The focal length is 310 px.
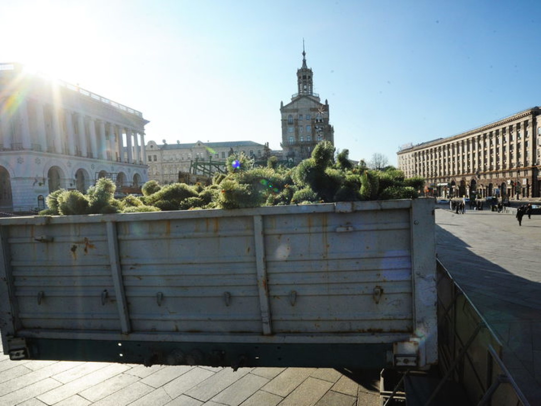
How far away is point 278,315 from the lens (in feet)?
10.4

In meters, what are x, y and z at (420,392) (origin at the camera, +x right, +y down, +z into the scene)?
(1.95, 2.46, 3.97)

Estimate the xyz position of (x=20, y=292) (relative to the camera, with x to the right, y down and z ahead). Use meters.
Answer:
(-3.00, 1.08, 3.67)

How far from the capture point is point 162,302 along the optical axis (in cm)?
334

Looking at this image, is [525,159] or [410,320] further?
[525,159]

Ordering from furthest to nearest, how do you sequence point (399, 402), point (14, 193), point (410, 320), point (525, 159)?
point (525, 159) > point (14, 193) > point (399, 402) > point (410, 320)

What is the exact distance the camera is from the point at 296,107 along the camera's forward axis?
229 ft

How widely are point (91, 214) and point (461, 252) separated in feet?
46.6

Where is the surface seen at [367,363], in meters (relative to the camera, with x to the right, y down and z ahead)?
(0.96, 1.60, 3.04)

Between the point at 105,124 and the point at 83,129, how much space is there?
778 cm

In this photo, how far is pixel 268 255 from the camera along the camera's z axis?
3143mm

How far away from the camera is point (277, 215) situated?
3129 millimetres

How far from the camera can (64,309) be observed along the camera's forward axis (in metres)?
3.59

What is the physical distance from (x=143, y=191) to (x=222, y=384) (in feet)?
12.9

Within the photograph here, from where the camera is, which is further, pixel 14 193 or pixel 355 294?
pixel 14 193

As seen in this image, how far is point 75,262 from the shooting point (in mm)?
3484

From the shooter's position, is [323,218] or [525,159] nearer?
[323,218]

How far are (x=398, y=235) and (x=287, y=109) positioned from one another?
231 ft

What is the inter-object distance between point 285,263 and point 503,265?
11.1 m

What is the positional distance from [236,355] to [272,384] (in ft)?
6.31

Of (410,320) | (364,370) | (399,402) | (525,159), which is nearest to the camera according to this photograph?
(410,320)

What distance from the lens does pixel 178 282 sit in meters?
3.29

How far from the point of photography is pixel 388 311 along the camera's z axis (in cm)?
303
